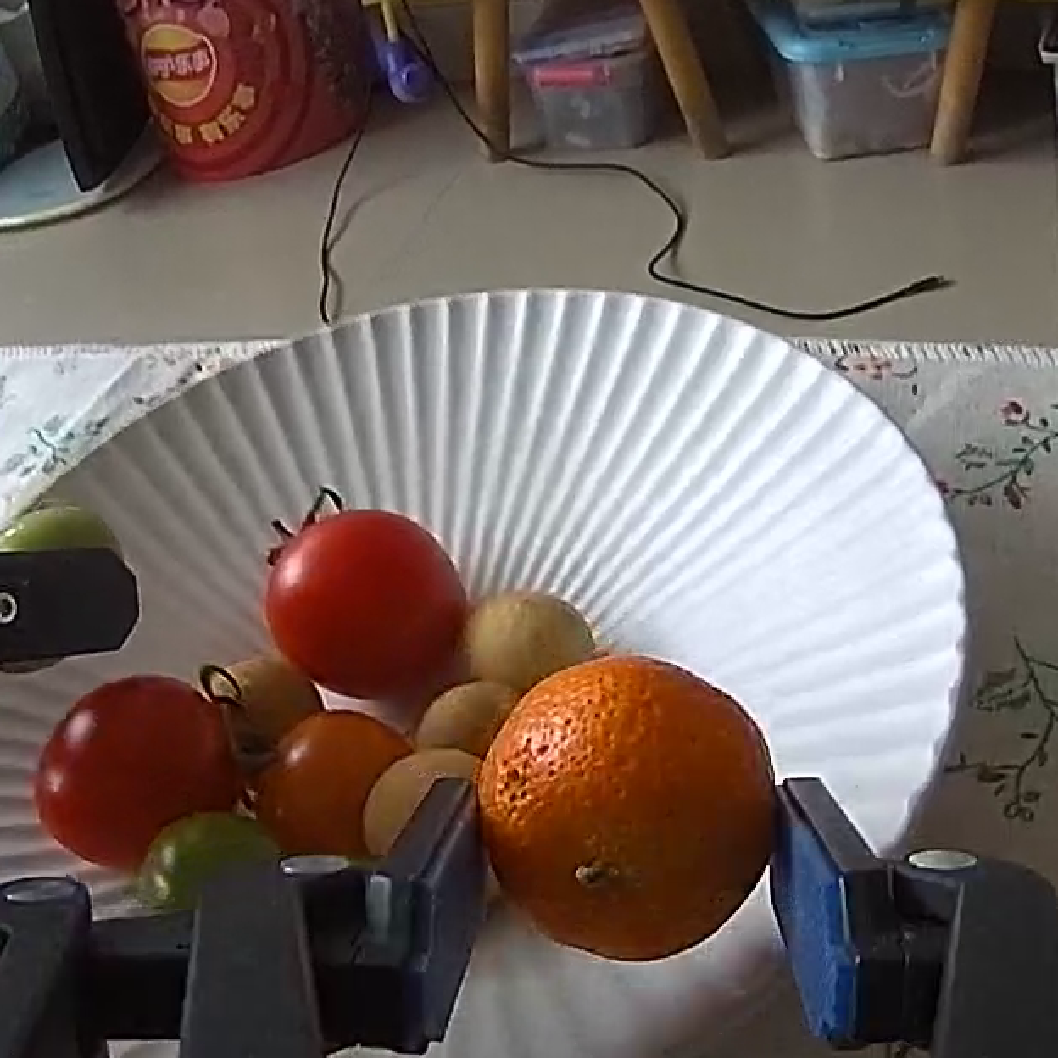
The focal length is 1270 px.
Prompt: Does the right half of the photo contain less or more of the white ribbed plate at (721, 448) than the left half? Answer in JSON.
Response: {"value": "more"}

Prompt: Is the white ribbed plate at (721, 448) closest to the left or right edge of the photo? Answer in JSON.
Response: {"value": "right"}

